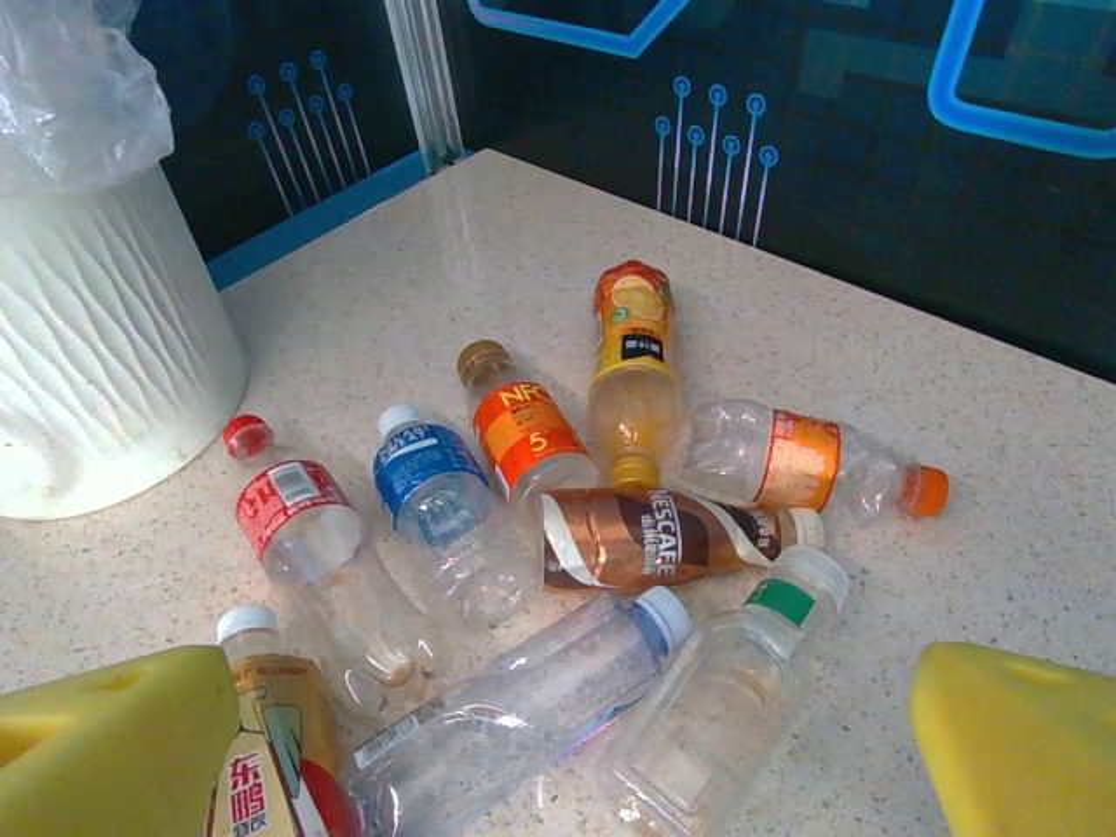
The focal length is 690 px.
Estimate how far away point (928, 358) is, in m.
0.517
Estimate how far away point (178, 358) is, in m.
0.465
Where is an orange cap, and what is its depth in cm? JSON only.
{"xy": [925, 496], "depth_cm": 40.2}
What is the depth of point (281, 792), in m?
0.281
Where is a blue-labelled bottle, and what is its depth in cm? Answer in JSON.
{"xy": [443, 506], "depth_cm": 38.6}
